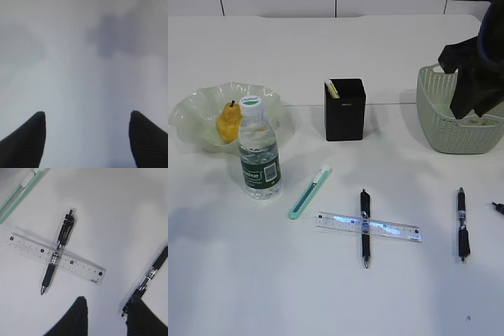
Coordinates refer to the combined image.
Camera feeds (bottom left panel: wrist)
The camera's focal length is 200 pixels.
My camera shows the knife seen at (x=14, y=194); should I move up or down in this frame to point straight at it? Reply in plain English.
To face the knife seen at (x=14, y=194) head-on, the arm should shift in its camera frame up.
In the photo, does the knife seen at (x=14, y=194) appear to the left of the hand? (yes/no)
Yes
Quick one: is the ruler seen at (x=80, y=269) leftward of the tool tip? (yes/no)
Yes
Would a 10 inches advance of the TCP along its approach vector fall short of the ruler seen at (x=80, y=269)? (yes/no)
No
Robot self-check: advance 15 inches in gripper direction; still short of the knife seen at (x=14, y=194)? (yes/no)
No
